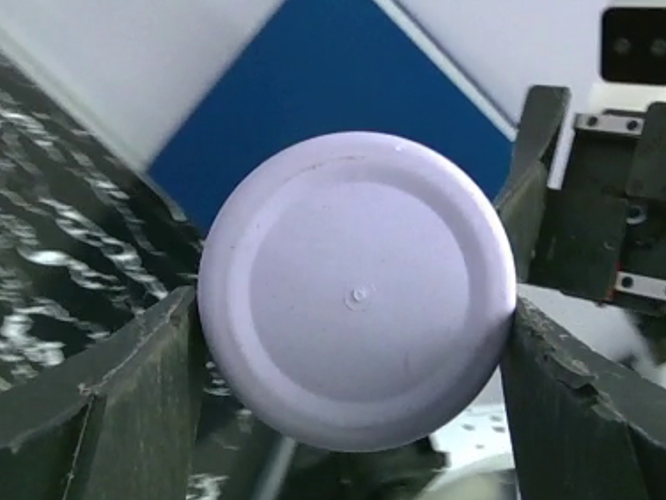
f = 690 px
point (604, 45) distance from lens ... 34.5 cm
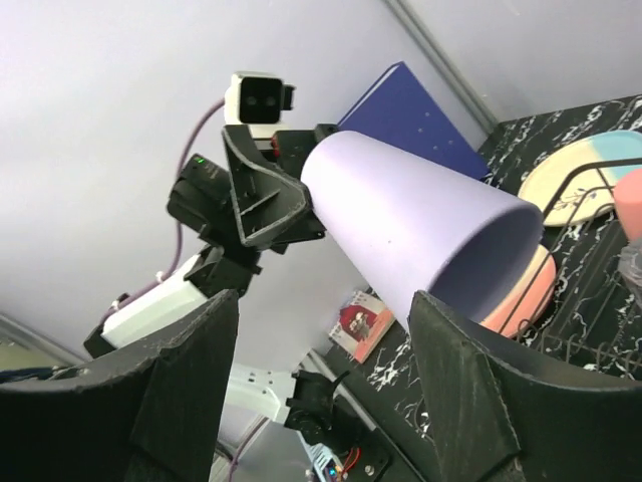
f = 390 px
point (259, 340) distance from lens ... 90.2 cm
